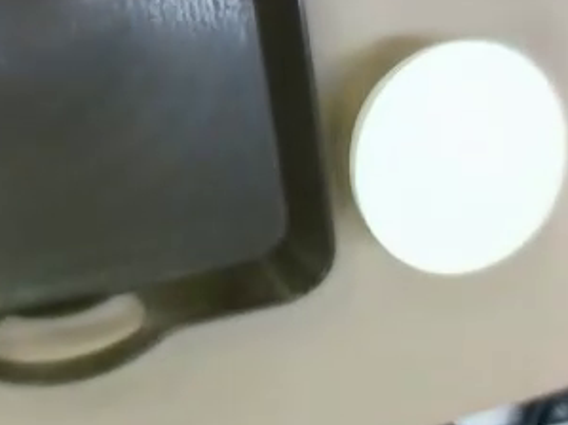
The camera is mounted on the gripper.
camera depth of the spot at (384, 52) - 0.345 m
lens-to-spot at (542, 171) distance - 0.335 m
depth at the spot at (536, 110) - 0.322 m
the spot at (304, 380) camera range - 0.397 m
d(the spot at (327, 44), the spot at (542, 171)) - 0.126 m
